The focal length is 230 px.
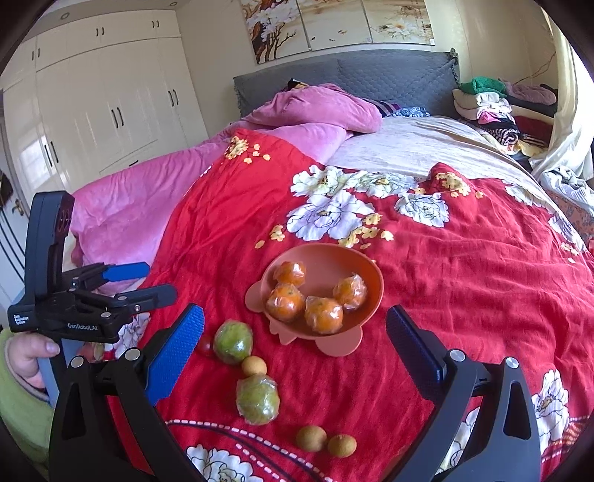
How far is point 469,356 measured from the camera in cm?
14.9

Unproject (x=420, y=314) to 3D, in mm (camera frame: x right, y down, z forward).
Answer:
(134, 76, 208)

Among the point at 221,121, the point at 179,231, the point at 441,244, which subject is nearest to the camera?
the point at 441,244

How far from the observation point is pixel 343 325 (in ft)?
0.736

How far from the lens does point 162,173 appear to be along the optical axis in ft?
1.468

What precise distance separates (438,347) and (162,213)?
474mm

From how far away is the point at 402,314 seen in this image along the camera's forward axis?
0.308 ft

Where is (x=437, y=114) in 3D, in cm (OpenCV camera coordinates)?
(117.4, -106.0, 137.0)

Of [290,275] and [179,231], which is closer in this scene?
[290,275]

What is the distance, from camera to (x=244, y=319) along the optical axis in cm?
26.7

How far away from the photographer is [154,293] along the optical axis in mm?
148

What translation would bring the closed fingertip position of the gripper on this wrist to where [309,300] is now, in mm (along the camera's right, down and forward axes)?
(14, 24, 111)

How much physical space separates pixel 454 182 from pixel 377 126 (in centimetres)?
73.8

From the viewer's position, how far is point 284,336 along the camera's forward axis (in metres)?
0.228

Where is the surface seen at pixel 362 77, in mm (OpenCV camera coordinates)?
(571, -1394, 1468)

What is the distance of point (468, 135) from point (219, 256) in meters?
1.144

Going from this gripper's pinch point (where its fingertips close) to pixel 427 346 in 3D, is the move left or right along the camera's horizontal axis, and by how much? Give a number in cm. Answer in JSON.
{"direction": "right", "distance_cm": 5.0}

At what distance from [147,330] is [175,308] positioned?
5.5 centimetres

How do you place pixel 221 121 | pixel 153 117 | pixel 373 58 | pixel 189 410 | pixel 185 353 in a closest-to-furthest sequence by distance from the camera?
pixel 185 353
pixel 189 410
pixel 373 58
pixel 153 117
pixel 221 121

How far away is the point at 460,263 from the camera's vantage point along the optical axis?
0.791 feet

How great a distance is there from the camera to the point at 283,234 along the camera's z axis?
1.237ft

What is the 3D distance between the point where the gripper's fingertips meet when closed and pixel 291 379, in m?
0.117

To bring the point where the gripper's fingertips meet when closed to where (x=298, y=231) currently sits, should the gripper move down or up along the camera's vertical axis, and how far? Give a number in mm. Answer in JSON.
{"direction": "up", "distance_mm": 56}

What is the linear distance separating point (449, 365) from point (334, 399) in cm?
15.1

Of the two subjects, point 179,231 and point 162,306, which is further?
point 179,231

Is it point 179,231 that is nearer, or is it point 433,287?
point 433,287

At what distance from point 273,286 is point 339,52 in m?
2.167
